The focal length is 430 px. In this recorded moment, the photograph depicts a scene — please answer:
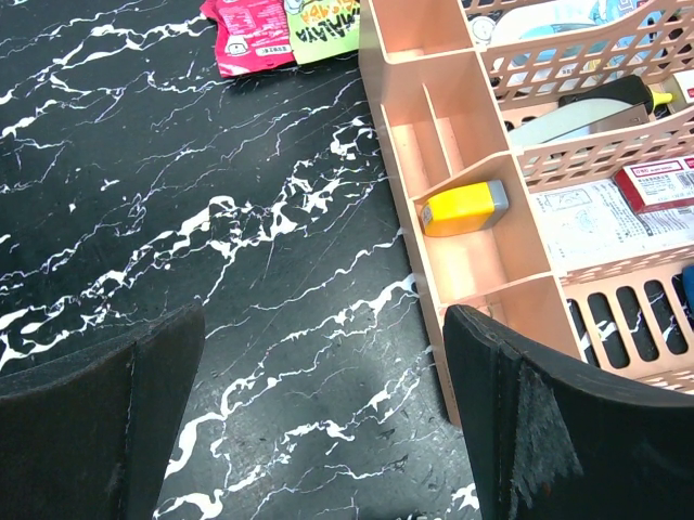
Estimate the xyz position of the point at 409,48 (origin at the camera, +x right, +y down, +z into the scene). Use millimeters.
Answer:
(56, -197, 386)

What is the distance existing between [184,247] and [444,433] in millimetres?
243

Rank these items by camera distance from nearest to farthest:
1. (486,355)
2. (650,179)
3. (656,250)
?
(486,355)
(656,250)
(650,179)

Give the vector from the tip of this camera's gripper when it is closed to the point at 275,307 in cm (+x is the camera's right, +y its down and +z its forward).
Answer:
(-4.7, 1.6, 17.8)

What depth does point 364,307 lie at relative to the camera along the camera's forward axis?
0.328m

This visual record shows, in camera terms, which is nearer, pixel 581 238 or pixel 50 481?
pixel 50 481

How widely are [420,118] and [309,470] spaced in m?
0.278

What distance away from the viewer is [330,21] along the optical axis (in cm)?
37.8

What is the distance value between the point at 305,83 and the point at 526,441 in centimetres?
36.2

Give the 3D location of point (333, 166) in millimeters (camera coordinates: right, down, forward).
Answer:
(-12, -82, 359)

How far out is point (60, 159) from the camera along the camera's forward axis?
359mm

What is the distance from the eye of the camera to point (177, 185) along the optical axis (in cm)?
35.3

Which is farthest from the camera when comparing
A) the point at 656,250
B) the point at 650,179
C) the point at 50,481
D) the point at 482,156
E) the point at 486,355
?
the point at 650,179

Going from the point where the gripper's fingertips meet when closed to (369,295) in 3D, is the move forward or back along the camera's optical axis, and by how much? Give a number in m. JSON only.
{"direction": "forward", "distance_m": 0.181}

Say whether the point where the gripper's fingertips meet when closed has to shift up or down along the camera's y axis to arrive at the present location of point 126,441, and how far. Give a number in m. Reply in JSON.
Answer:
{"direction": "down", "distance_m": 0.022}

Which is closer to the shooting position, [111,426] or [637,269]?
[111,426]

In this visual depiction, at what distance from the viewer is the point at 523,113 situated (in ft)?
1.208

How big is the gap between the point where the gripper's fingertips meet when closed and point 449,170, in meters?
0.181

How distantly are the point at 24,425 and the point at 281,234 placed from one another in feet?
0.930

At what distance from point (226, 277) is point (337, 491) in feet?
0.576

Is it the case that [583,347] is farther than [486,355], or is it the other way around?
[583,347]

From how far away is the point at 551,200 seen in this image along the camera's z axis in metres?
0.339

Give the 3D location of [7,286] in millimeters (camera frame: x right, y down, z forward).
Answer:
(-266, 18, 329)

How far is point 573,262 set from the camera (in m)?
0.319

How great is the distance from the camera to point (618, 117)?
0.330 m

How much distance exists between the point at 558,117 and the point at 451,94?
0.280ft

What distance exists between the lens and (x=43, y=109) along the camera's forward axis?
0.372 m
